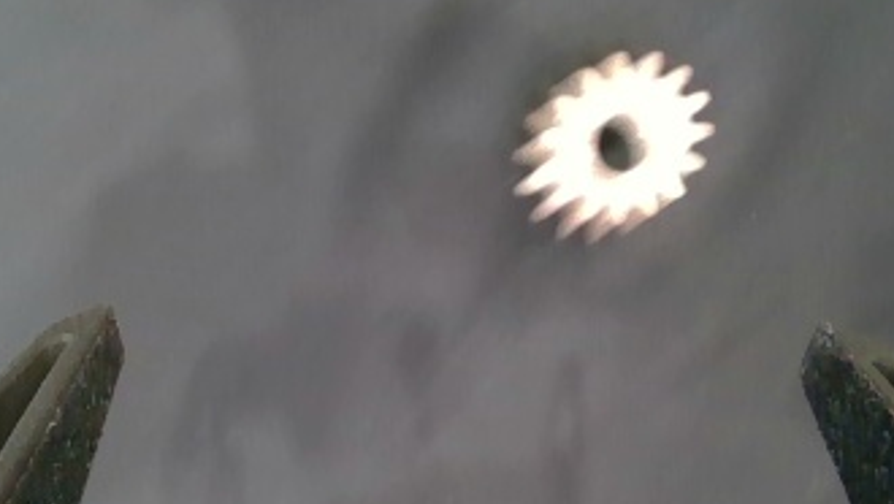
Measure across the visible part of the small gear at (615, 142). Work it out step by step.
Physical size ≈ 4.8 cm
Edge pixels: (533, 194), (696, 92)
Size in the image = √((696 − 533)² + (194 − 92)²) = 192 px
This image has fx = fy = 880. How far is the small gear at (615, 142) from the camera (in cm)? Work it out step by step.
Depth = focal length × physical size ÷ size in the image = 880 × 4.8 ÷ 192 = 22.0 cm
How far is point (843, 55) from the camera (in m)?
0.23
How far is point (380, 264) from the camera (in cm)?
24.2
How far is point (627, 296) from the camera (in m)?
0.26
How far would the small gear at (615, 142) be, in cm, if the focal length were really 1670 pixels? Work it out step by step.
Depth = focal length × physical size ÷ size in the image = 1670 × 4.8 ÷ 192 = 41.8 cm
